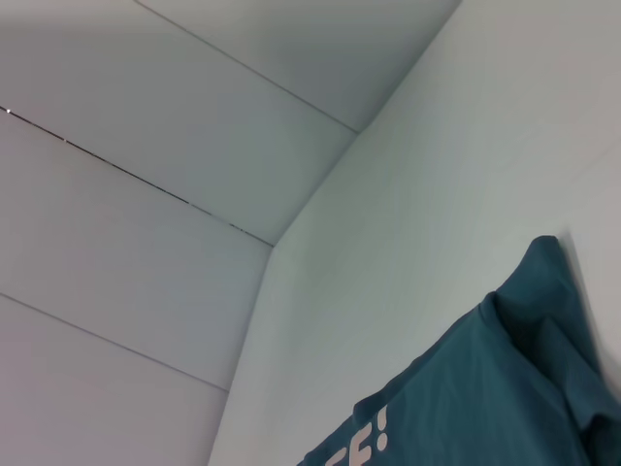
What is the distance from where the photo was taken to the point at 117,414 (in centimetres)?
98.9

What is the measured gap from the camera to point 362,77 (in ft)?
3.395

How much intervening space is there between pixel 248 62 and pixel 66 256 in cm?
49.0

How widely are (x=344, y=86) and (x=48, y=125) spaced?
592 mm

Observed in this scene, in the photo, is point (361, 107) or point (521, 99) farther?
point (361, 107)

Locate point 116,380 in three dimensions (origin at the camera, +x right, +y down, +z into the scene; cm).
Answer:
(-34.5, 25.0, 102.2)

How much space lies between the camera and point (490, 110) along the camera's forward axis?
629 millimetres

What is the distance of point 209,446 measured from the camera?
1028mm

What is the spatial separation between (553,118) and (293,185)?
0.767 metres

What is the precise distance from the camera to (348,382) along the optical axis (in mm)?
631

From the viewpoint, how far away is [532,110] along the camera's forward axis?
54.5cm

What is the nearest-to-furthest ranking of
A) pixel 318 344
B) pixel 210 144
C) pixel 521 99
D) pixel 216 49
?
pixel 521 99
pixel 318 344
pixel 216 49
pixel 210 144

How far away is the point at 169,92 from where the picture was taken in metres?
1.091

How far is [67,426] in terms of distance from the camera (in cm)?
94.1

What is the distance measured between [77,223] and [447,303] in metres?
0.853

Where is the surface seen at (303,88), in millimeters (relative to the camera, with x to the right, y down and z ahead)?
(-25, -264, 1061)

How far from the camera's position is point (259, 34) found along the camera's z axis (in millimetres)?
994

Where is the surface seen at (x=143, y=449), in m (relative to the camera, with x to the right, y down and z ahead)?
(-0.285, 0.353, 0.975)

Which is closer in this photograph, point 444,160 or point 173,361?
point 444,160

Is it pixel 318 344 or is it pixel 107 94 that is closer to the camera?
pixel 318 344

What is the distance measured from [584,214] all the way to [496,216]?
0.361ft

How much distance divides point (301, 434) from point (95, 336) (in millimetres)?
524

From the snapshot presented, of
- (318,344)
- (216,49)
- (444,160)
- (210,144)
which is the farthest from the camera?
(210,144)
